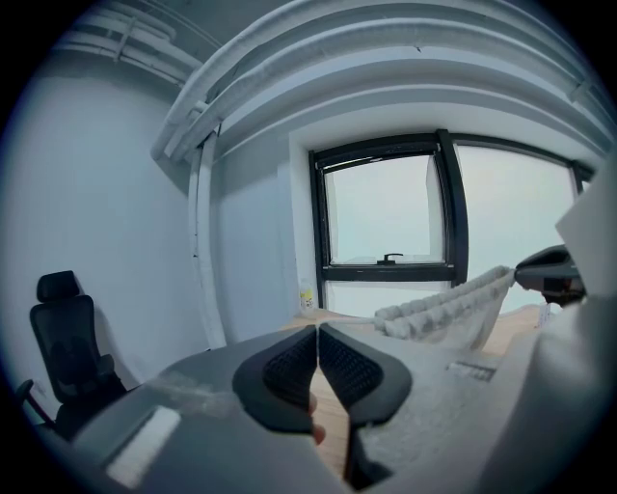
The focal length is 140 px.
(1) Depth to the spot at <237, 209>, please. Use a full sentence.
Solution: From where the picture was taken, the spot at <237, 209> is about 38 in away.
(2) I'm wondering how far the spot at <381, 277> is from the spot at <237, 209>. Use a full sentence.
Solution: The distance from the spot at <237, 209> to the spot at <381, 277> is 43 in.
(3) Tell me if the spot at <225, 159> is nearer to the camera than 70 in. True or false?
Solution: true
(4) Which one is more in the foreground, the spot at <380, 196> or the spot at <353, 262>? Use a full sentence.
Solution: Of the two, the spot at <380, 196> and the spot at <353, 262>, the one nearest the camera is the spot at <380, 196>.
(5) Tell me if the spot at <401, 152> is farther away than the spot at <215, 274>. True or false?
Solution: false
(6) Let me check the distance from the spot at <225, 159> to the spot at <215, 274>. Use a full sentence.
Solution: Going straight from the spot at <225, 159> to the spot at <215, 274> covers 40 in.
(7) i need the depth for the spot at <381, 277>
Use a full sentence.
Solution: The estimated depth of the spot at <381, 277> from the camera is 34 in.
